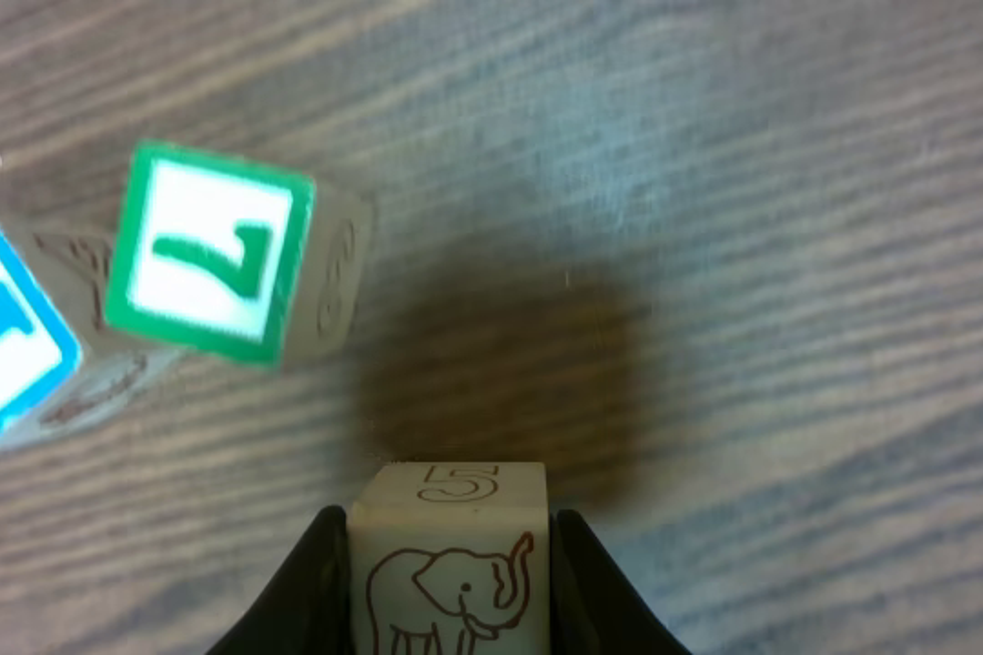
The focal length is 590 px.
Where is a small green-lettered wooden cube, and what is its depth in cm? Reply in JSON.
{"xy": [219, 230], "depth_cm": 8.7}
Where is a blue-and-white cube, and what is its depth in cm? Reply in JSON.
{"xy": [6, 355], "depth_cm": 9.3}
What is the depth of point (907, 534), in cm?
10.6
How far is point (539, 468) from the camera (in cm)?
10.8
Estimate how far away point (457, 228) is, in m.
0.114
